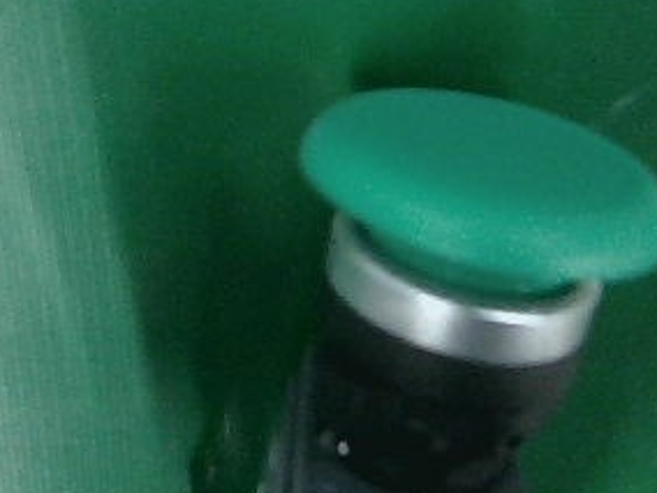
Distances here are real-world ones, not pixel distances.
Q: Now find how far the point at x=313, y=193 is from the point at x=327, y=167.
A: 1.8 cm
Q: Now find how far the point at x=560, y=100 is from the point at x=570, y=33.
A: 0.8 cm
Q: Now find how far the point at x=498, y=112 is from the point at x=598, y=79.
A: 1.4 cm
Q: Estimate the distance from the camera to the point at x=570, y=33.
A: 12.6 cm
